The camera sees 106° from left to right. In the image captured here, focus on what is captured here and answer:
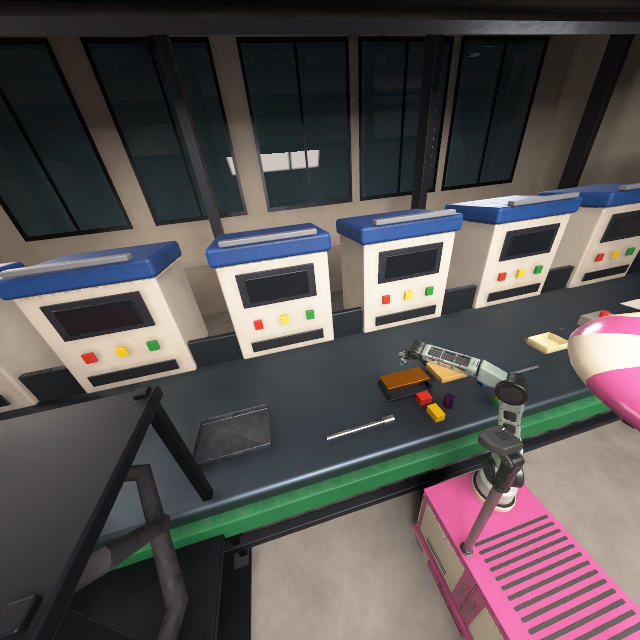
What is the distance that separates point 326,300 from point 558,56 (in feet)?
22.050

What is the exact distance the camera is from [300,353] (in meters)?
2.144

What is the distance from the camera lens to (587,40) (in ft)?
13.673

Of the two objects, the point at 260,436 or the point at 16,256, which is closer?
the point at 260,436

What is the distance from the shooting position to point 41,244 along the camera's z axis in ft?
12.542

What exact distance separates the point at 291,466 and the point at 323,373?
0.732m

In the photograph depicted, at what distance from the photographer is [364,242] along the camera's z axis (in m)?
1.863

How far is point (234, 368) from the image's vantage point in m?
2.046

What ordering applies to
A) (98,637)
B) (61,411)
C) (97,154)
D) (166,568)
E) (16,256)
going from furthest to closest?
(16,256), (97,154), (166,568), (61,411), (98,637)

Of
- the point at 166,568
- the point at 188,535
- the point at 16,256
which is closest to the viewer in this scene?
the point at 166,568

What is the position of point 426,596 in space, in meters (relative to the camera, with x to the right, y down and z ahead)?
(0.615, 1.597, 1.374)

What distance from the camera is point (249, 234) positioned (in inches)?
79.94

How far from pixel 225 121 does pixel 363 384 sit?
4370 mm

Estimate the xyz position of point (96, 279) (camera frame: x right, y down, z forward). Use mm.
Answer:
(-1454, -263, 1547)

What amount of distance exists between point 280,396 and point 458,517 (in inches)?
46.95

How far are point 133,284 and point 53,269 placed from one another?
0.395 metres

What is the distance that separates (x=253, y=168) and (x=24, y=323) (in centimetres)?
357.2

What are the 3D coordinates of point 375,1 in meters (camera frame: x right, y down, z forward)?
(0.336, -1.928, 1.439)

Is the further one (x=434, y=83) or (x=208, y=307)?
(x=208, y=307)

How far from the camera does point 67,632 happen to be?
444 millimetres

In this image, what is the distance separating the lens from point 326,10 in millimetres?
1444

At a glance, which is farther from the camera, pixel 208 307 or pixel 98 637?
pixel 208 307

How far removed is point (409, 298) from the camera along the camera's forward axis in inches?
86.69
